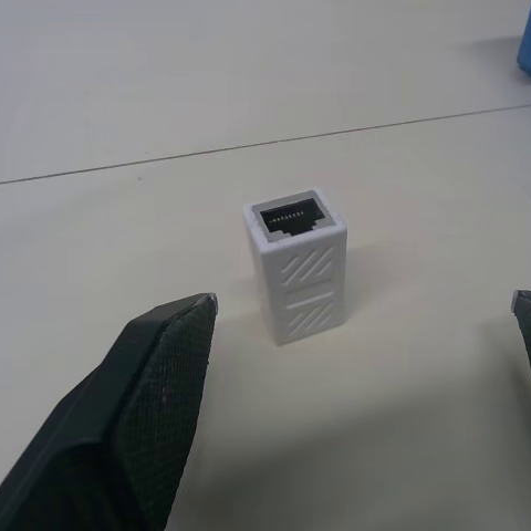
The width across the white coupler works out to 2.0 cm.
